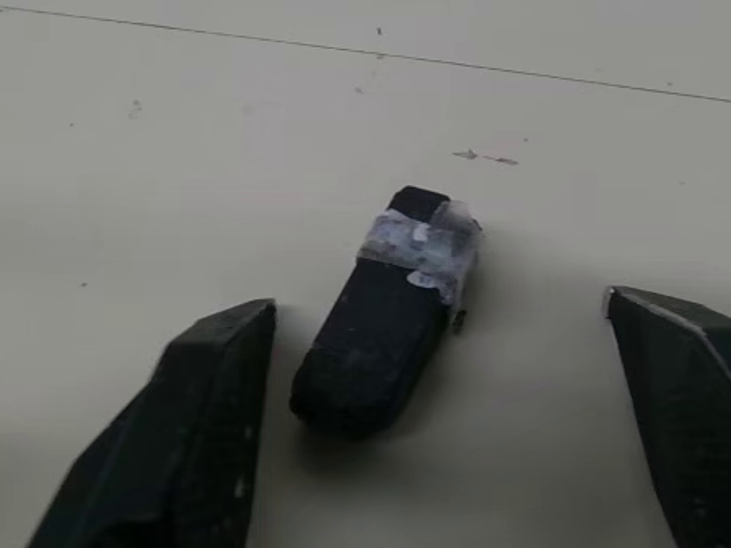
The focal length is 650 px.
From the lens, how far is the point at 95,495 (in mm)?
62

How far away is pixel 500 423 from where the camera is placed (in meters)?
0.097

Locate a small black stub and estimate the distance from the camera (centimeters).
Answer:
(386,317), 9.3 centimeters

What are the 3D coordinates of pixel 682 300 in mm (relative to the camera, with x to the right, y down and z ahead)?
(47, 4, 94)

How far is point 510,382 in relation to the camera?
0.099m

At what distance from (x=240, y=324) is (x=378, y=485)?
31mm

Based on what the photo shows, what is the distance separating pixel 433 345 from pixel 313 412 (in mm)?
20

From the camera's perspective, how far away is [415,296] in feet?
0.307

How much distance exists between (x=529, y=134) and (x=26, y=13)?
123mm

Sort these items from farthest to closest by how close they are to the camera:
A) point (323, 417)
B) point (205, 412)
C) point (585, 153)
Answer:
point (585, 153), point (323, 417), point (205, 412)

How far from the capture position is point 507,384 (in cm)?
9.9

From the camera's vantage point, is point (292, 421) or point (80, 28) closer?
point (292, 421)

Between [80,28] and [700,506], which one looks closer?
[700,506]

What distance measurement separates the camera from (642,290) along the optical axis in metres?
0.104

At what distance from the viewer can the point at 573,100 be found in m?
0.128

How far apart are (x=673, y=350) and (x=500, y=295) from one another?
33 millimetres

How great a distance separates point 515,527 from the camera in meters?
0.089

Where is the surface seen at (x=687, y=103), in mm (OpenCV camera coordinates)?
(65, -34, 126)
